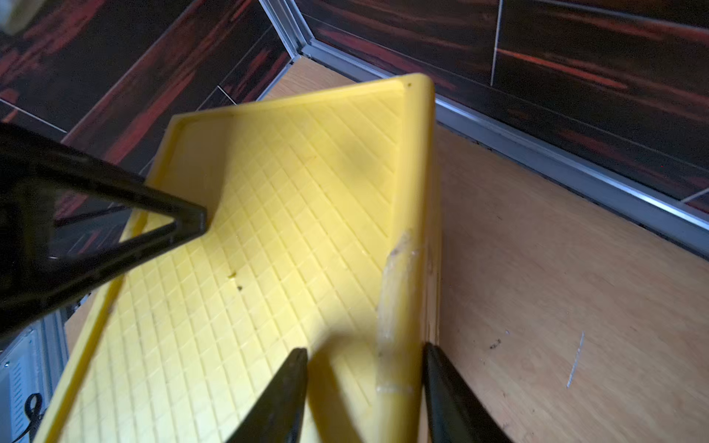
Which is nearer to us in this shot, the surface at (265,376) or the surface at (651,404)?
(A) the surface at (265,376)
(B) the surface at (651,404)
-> A
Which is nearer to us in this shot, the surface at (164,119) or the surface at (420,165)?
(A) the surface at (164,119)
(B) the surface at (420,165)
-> B
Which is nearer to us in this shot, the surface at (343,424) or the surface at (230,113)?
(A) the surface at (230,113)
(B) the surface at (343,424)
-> B
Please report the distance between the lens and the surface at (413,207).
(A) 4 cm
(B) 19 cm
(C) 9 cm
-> C
